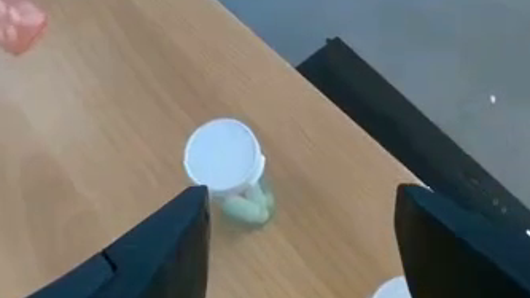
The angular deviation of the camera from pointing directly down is 23 deg.
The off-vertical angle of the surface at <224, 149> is 89 deg.
